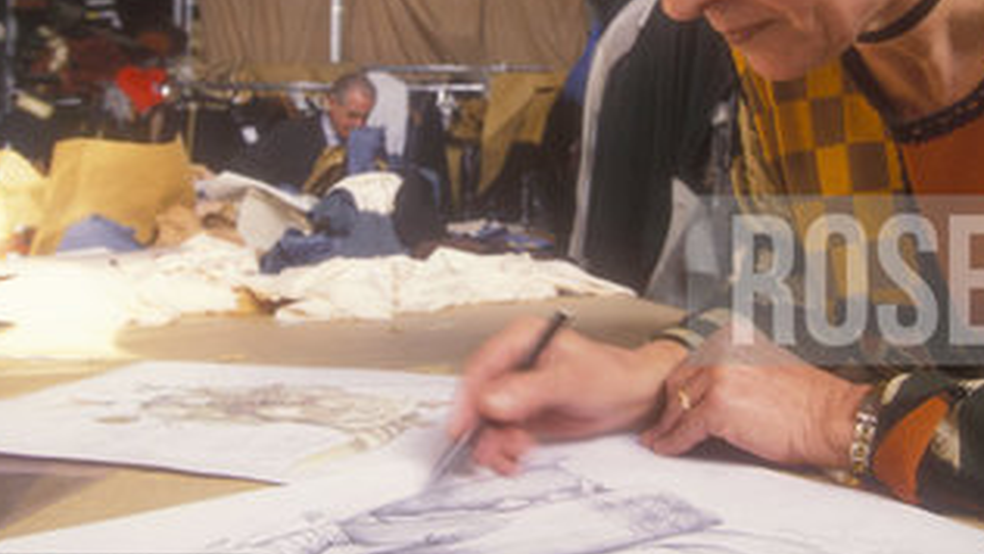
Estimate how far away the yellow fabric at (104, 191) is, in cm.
158.1
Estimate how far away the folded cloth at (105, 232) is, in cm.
144.9
